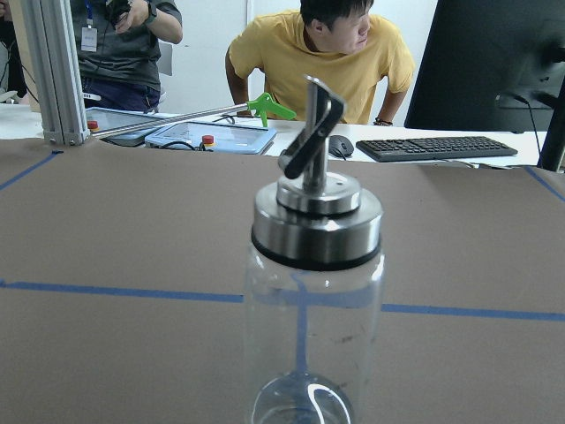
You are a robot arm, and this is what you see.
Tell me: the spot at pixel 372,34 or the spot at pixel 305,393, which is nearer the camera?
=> Looks like the spot at pixel 305,393.
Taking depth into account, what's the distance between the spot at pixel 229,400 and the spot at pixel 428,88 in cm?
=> Somewhere around 68.9 cm.
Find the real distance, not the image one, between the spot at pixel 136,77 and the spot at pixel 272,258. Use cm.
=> 170.2 cm
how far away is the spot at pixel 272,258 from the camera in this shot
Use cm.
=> About 15.0 cm from the camera.
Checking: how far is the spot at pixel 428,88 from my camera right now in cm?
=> The spot at pixel 428,88 sits about 77.1 cm away.
